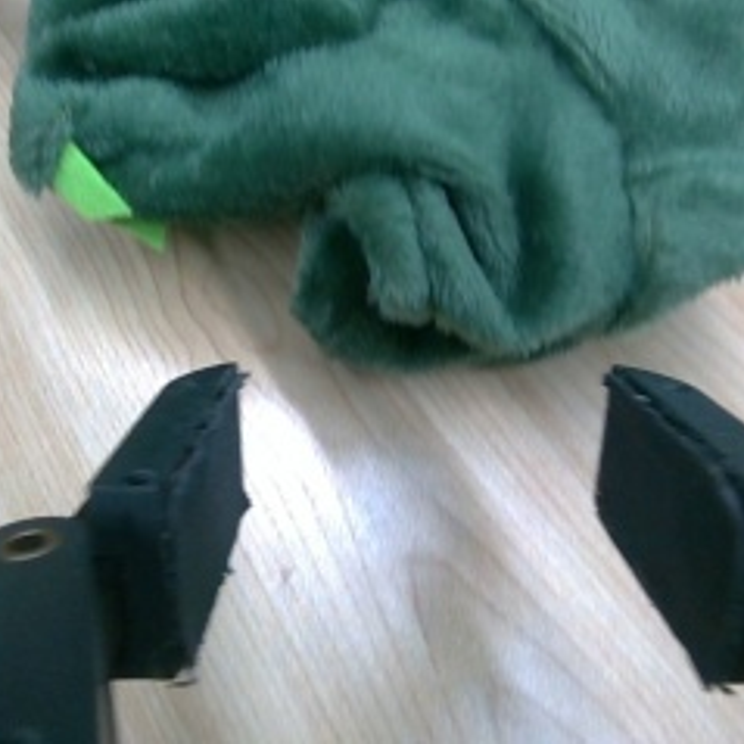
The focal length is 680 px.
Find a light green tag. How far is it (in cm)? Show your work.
Pixel: (82, 188)
Opposite edges: (59, 165), (156, 248)
Size in pixels = √((156 − 59)² + (248 − 165)²) = 128 px
Physical size ≈ 2.3 cm
Distance from the camera = focal length × physical size ÷ size in pixels = 680 × 2.3 ÷ 128 = 12.2 cm
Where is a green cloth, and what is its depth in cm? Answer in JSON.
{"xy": [518, 147], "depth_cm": 11.3}
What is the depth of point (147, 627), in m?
0.070
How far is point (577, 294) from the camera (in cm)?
11.1
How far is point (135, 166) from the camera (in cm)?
11.9
